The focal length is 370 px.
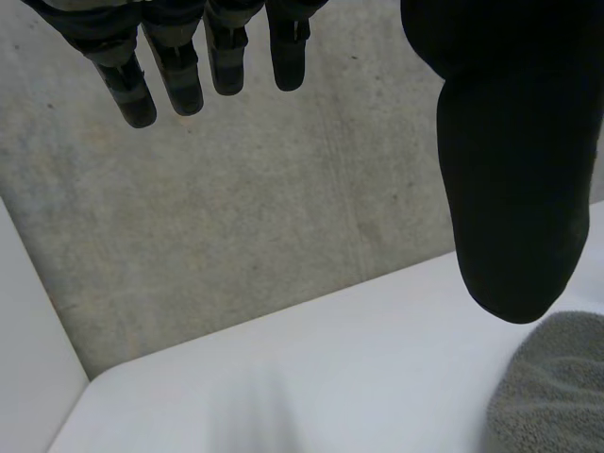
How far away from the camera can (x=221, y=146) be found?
0.653 meters

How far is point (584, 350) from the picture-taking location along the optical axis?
39.3 cm

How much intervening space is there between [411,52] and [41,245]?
2.451ft

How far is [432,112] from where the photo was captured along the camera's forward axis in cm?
71.2

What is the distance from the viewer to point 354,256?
0.745 meters

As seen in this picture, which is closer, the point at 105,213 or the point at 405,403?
the point at 405,403

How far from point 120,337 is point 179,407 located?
0.782 ft

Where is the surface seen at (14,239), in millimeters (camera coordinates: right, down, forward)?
(-487, 16, 620)

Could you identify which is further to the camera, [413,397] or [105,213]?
[105,213]

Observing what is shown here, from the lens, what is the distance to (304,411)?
451mm

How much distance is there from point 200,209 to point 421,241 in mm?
445

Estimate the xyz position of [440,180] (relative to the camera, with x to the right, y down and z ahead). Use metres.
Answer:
(0.277, -0.099, 0.747)

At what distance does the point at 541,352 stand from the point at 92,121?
28.34 inches

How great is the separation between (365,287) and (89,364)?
543 millimetres

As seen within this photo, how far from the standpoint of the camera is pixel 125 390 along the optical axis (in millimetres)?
607

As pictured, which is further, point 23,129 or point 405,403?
point 23,129

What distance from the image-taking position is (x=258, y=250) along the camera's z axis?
705 mm

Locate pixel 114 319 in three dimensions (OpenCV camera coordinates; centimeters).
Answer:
(-34.8, 16.6, 68.1)

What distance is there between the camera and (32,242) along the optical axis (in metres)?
0.632

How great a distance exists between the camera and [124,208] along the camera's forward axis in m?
0.645

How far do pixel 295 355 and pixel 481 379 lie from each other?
264mm
